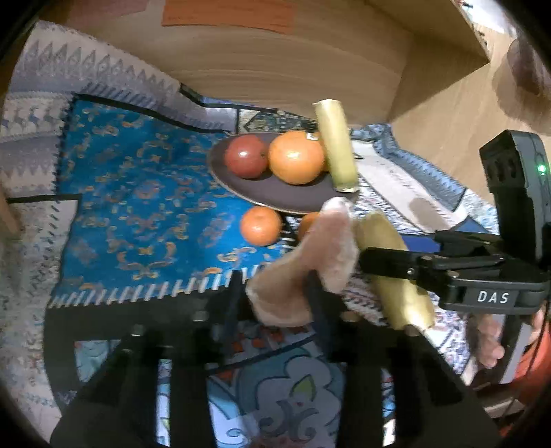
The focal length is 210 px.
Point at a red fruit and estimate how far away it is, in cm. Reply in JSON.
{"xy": [245, 158], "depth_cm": 21.2}
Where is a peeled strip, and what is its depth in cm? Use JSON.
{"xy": [328, 249], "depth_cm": 14.0}
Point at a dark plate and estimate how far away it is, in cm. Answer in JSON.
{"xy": [267, 190], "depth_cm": 23.3}
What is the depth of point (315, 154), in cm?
22.2
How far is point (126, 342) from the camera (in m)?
0.059
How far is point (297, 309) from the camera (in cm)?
11.8
